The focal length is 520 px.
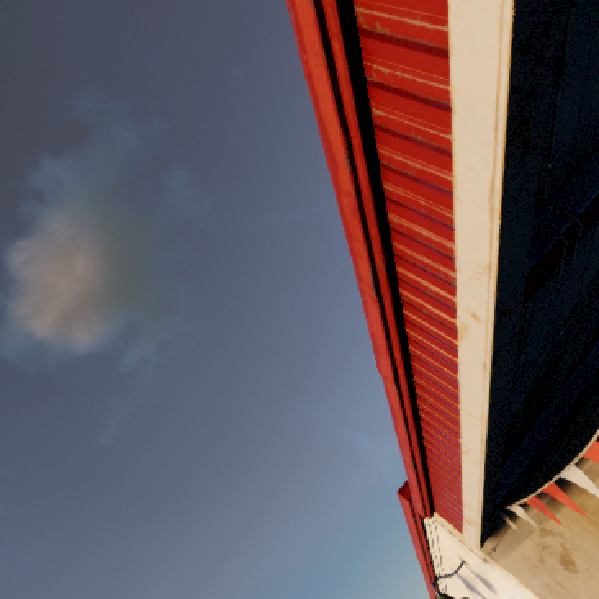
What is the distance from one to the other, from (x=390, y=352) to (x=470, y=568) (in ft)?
14.7

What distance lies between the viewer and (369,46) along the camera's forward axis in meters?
1.78

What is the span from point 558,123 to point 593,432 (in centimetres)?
451

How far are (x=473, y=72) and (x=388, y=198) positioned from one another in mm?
821

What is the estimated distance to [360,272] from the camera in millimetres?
2718

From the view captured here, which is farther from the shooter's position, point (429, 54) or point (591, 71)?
point (591, 71)

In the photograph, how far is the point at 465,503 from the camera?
14.5 ft

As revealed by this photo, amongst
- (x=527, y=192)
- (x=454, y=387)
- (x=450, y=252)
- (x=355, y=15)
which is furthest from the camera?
(x=454, y=387)

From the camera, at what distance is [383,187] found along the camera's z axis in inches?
88.5

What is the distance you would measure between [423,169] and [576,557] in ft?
16.0

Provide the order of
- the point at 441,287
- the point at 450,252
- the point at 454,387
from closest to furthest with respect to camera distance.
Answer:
the point at 450,252, the point at 441,287, the point at 454,387

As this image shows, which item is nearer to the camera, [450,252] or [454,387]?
[450,252]

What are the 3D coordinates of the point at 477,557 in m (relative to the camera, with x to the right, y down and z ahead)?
(1.95, 2.78, 5.35)

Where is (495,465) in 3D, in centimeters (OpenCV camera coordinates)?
(149, 124, 373)

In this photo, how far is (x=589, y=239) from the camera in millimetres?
3794

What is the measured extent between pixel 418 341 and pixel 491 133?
5.32 ft

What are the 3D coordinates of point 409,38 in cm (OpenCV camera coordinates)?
(36, -80, 162)

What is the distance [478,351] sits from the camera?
2.51 m

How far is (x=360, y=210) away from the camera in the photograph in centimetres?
232

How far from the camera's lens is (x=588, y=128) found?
276 cm

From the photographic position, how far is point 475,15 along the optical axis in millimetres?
1371

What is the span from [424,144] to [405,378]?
1838 millimetres

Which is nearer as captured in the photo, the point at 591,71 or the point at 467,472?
the point at 591,71
